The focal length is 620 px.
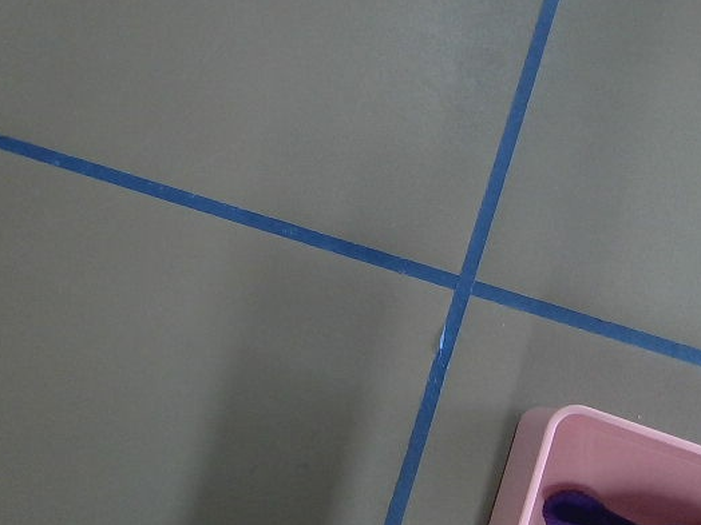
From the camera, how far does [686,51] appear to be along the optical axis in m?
0.402

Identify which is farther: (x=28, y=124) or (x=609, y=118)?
(x=28, y=124)

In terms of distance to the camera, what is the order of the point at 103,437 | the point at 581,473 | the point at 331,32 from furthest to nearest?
1. the point at 331,32
2. the point at 103,437
3. the point at 581,473

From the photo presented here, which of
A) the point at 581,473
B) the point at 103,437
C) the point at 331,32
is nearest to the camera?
the point at 581,473

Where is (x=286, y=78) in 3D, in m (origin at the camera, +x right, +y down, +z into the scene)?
(-0.043, -0.125, 0.418)

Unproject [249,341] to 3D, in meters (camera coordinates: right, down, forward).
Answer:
(-0.064, 0.050, 0.396)

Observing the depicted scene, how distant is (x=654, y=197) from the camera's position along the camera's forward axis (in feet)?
1.280

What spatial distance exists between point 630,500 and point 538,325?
11.6 centimetres

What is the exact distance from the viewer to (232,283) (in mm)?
402

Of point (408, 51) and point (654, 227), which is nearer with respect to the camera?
point (654, 227)

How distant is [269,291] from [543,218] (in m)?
0.183

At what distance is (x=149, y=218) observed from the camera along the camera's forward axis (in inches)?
16.20

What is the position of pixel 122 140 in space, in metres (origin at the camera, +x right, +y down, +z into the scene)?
(-0.153, -0.082, 0.420)

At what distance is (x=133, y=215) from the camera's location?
1.352ft

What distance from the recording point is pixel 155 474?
0.389 m

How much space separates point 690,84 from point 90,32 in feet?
1.343

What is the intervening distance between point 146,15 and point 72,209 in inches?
5.64

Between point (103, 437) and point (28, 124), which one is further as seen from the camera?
point (28, 124)

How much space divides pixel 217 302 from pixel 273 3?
0.209 metres

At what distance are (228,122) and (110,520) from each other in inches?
10.30

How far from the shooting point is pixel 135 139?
1.376 ft

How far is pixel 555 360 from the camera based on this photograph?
1.251ft

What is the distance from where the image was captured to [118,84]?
0.426 metres
